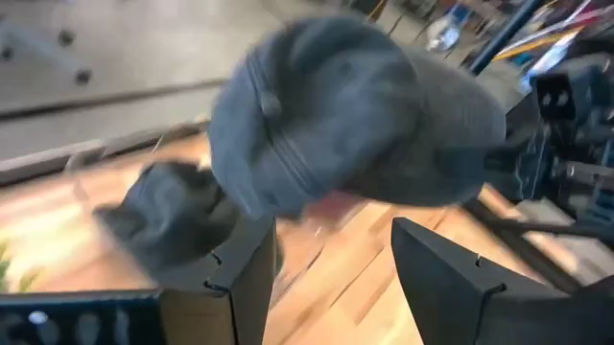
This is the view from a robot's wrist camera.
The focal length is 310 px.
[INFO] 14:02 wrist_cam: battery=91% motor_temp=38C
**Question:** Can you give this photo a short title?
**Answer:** Robot Gripper and a Blurry Cap

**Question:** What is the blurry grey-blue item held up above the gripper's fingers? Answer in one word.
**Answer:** hat

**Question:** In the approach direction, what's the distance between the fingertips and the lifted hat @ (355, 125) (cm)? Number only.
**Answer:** 10.2

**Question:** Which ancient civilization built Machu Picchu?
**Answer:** the Inca

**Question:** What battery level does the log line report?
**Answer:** 91%

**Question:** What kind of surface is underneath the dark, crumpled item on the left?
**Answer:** a light wooden surface

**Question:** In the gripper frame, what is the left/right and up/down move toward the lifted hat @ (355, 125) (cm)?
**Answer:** right by 1.9, up by 1.8

